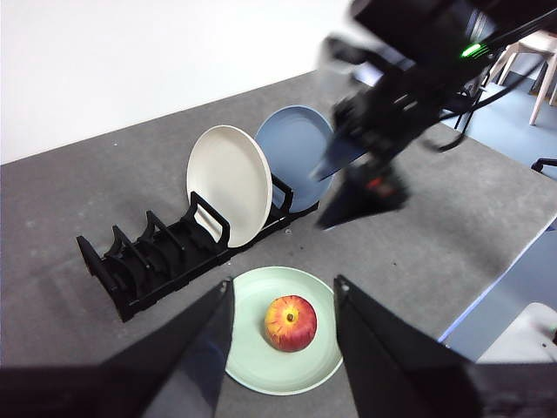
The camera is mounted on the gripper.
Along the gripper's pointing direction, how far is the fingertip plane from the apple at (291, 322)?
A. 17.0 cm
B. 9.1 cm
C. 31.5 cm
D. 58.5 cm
C
